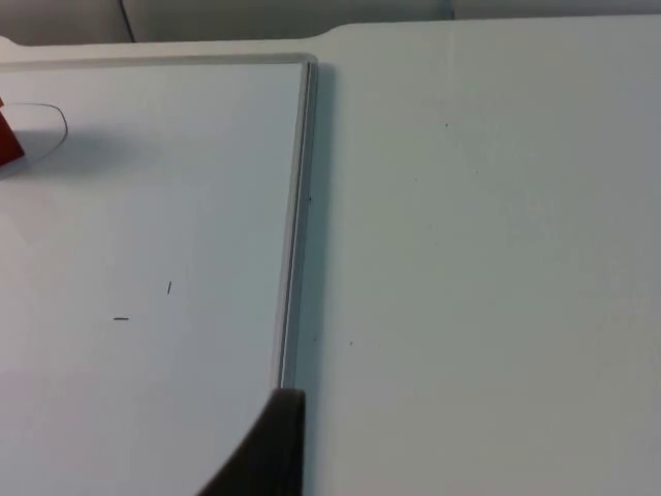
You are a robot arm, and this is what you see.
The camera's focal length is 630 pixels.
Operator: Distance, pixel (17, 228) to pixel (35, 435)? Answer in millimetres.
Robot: 201mm
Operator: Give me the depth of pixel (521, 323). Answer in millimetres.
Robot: 446mm
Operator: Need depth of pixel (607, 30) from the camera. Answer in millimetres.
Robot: 683mm
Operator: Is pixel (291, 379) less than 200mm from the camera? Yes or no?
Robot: no
